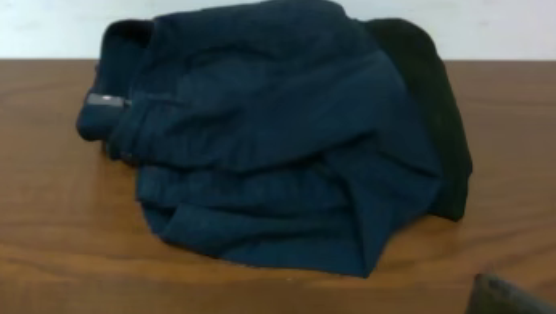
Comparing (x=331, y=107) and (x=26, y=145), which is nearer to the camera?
(x=331, y=107)

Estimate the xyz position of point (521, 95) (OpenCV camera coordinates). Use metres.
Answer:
(0.249, -0.064, 0.576)

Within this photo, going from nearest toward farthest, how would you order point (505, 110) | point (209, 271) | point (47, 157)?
point (209, 271) → point (47, 157) → point (505, 110)

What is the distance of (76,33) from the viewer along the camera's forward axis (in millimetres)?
586

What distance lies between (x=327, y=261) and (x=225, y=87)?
165 millimetres

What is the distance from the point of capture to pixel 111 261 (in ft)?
1.105

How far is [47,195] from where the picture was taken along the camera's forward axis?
0.387m

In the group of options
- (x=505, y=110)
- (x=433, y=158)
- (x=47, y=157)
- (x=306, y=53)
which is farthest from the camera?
(x=505, y=110)

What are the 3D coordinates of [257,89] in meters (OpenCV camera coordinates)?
(-0.017, -0.054, 0.418)

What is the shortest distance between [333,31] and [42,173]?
287 mm

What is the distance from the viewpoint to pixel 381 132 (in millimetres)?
355

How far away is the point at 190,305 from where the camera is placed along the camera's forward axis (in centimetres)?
31.4

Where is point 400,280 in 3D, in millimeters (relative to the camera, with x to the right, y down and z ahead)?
(75, 77, 344)

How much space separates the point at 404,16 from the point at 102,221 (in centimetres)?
41.7

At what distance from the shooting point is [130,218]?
0.373 metres

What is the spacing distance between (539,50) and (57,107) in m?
0.552

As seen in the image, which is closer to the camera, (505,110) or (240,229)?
(240,229)

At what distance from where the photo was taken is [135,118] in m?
0.366

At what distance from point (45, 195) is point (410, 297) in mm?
270

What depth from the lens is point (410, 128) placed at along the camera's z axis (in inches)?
14.11

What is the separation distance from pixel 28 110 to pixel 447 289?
0.407 m

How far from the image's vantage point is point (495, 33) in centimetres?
63.2

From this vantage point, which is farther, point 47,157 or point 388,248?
point 47,157
